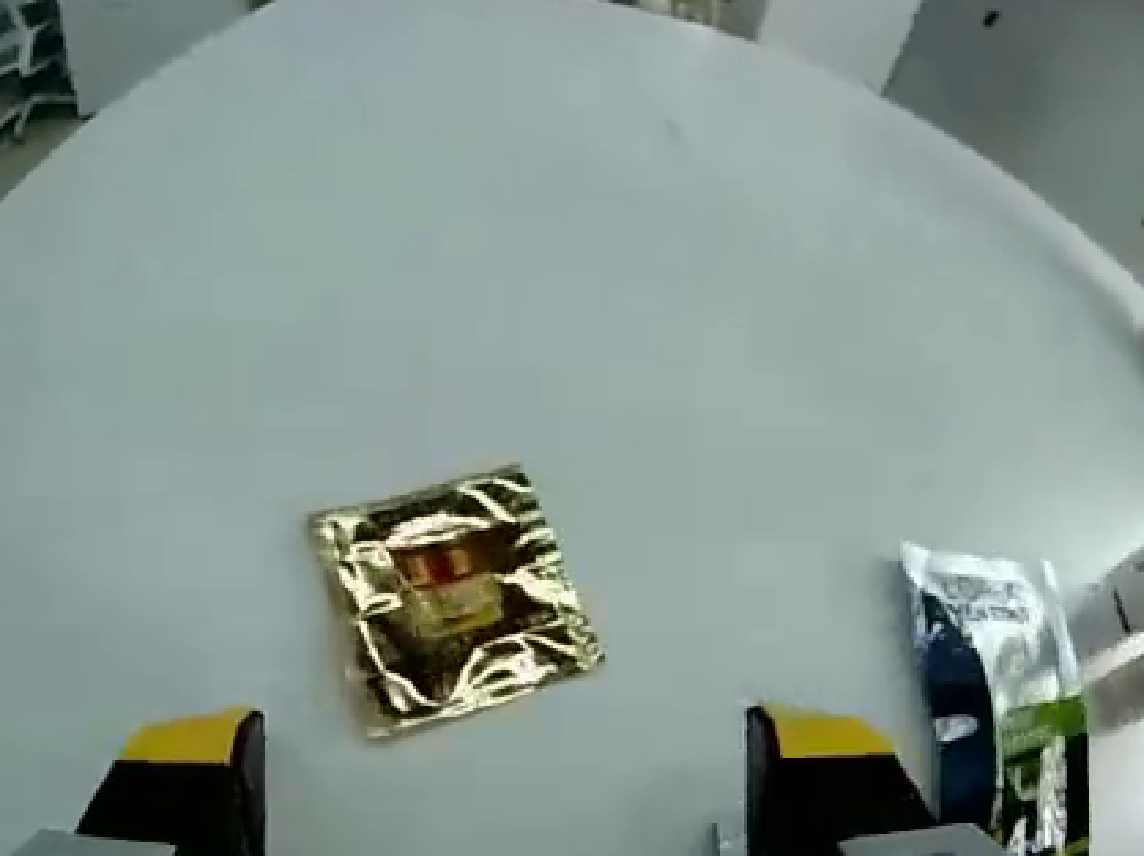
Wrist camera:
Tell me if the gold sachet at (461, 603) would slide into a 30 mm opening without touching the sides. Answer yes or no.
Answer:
no
